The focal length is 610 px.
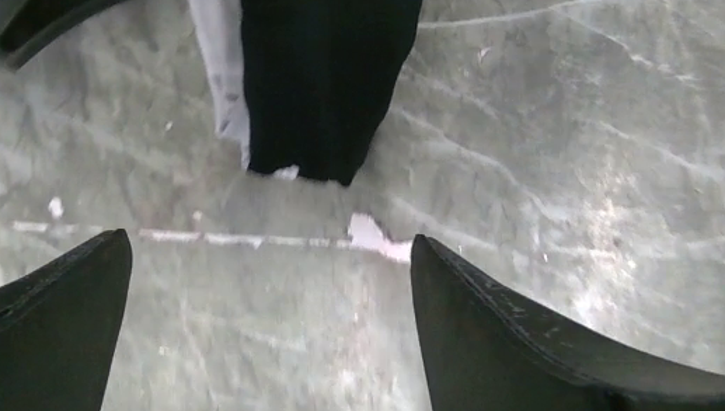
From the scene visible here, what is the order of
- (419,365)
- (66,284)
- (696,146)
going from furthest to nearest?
(419,365) → (696,146) → (66,284)

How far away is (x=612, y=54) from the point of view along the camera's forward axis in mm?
210

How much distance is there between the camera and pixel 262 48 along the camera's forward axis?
20.4 cm

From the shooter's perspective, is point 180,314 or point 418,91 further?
point 180,314

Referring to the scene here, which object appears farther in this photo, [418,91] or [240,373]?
[240,373]

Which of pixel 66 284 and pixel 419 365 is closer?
pixel 66 284

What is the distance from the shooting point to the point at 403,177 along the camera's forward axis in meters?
0.223

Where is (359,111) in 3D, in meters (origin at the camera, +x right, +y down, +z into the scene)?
(-0.002, -0.033, 0.212)

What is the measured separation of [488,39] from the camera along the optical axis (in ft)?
0.695

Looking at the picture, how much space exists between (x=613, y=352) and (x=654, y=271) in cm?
15.4

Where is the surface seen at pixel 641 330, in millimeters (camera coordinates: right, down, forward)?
(97, 44, 227)

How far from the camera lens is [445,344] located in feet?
0.395

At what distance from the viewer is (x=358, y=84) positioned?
0.208 m

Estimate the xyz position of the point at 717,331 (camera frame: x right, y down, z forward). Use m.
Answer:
(0.121, 0.043, 0.225)

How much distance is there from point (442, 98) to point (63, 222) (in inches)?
6.22

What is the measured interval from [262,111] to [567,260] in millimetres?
120

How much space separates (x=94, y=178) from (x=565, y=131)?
17.8cm

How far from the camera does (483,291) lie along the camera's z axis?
108mm

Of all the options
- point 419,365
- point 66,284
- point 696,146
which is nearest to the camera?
point 66,284

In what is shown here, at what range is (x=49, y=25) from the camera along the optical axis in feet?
0.427

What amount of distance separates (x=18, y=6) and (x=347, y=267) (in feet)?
0.474

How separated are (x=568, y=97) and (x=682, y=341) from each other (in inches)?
3.72

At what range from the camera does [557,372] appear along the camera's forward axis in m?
0.073
